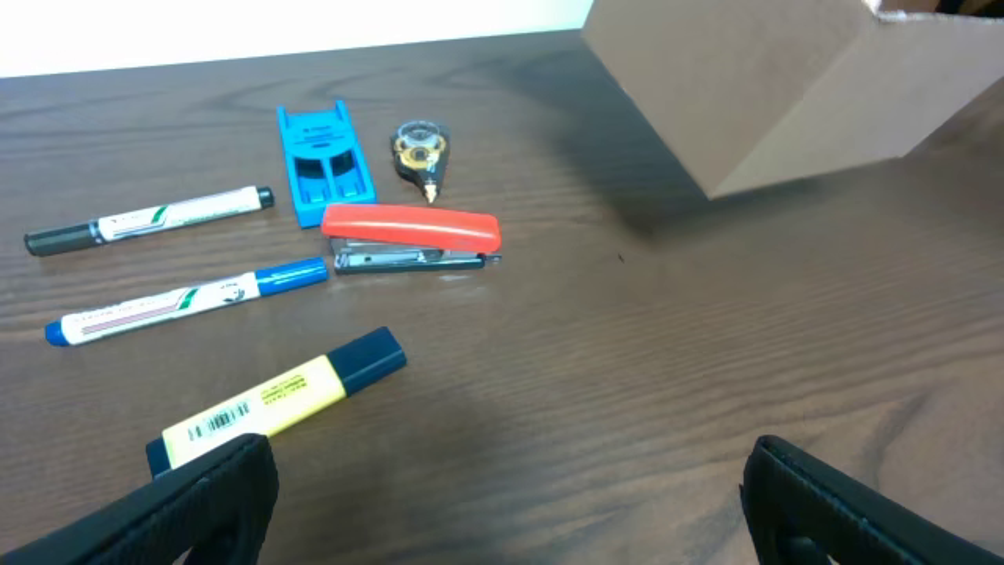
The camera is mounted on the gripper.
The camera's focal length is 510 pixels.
Prompt: What's the grasp width for the dark cap at (367, 358)?
Options: 2 centimetres | 1 centimetre
Response: 2 centimetres

Prompt: Do you know how wide the highlighter is, in cm? Round it.
Response: 2 centimetres.

Prompt: camera to the dark cap at (367, 358) distance pls
Options: 25 centimetres | 3 centimetres | 6 centimetres | 12 centimetres
Response: 25 centimetres

Prompt: Can you tell how far the highlighter is from the camera?
Options: 24 centimetres | 11 centimetres | 5 centimetres | 3 centimetres
Response: 24 centimetres

